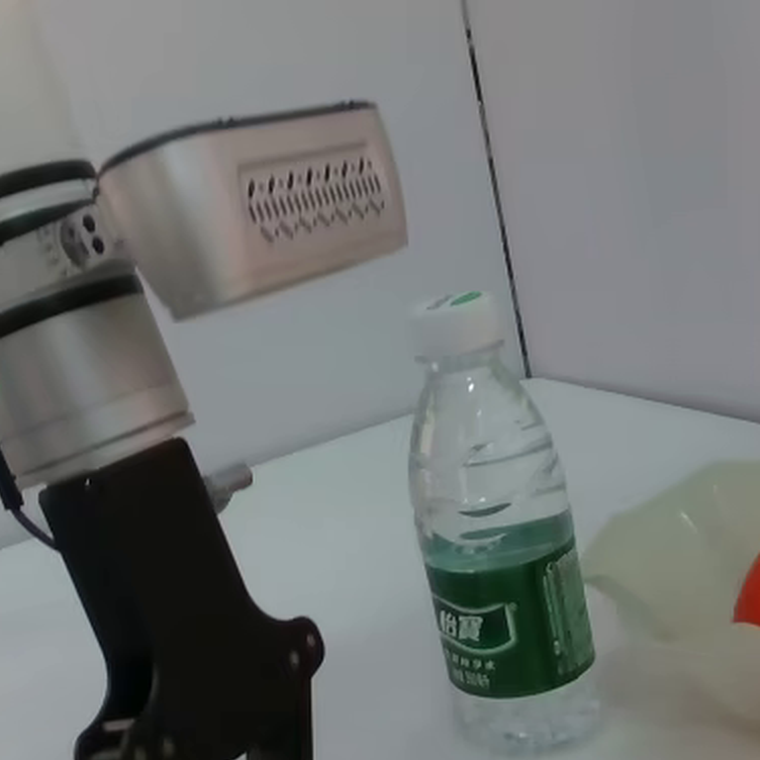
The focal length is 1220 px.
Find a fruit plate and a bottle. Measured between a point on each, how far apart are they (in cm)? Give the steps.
Fruit plate: pixel (674, 556), depth ≈ 53.3 cm
Bottle: pixel (490, 490), depth ≈ 44.3 cm
Difference across the image ≈ 9.5 cm
Depth difference = 53.3 - 44.3 = 9.0 cm
Total distance = √(difference across the image² + depth difference²) = √(9.5² + 9.0²) = 13.1 cm
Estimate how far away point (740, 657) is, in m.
0.413
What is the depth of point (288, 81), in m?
0.936
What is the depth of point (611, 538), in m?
0.519
